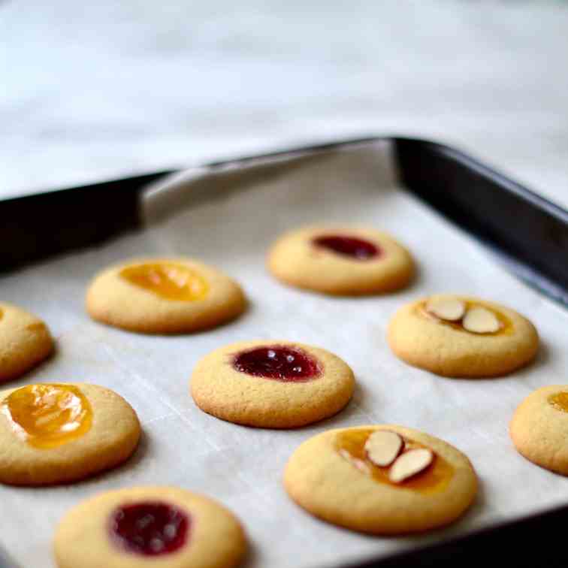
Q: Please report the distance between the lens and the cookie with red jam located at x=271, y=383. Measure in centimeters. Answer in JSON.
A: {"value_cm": 41.1}
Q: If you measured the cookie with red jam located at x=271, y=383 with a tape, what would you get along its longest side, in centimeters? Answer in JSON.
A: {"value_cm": 4.9}
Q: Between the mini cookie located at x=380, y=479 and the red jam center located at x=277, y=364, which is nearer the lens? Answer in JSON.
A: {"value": "mini cookie"}
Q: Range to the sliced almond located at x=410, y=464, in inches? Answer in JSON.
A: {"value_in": 14.7}
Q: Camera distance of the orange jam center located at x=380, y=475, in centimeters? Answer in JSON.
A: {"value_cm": 37.2}
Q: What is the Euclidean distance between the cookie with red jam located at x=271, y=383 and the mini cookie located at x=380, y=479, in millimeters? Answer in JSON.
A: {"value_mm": 56}
